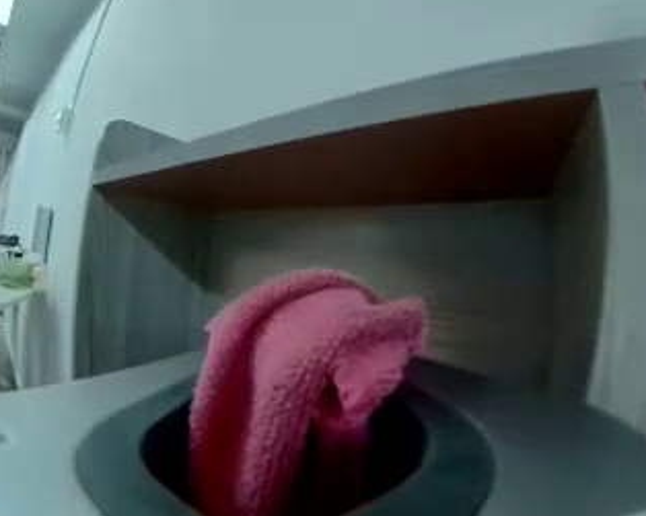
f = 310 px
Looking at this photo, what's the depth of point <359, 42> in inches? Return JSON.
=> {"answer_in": 9.2}
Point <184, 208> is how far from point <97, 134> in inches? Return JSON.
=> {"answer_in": 23.6}
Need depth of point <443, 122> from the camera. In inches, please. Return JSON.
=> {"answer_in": 3.0}
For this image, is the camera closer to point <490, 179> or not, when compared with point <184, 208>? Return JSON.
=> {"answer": true}
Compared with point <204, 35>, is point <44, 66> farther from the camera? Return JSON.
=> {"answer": true}
